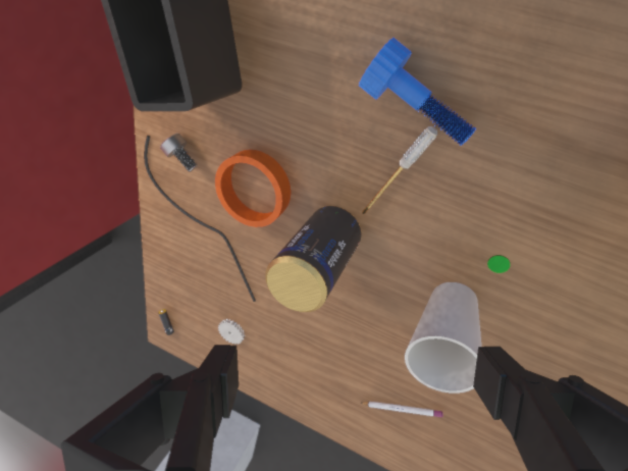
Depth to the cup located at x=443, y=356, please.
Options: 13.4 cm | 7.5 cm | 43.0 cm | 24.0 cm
43.0 cm
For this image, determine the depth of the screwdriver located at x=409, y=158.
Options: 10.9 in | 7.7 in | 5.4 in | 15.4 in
15.4 in
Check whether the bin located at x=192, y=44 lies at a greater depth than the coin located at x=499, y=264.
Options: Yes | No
No
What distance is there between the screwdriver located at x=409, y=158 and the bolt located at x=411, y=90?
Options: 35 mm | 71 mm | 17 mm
71 mm
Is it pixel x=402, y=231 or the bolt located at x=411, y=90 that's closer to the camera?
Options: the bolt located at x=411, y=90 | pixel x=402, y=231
the bolt located at x=411, y=90
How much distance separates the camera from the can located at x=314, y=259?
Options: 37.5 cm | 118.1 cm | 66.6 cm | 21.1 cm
37.5 cm
